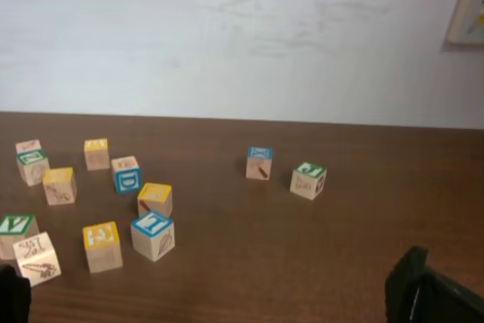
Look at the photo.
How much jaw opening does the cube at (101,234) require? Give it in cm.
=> I'd say 2.9 centimetres.
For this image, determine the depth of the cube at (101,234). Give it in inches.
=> It's about 12.6 inches away.
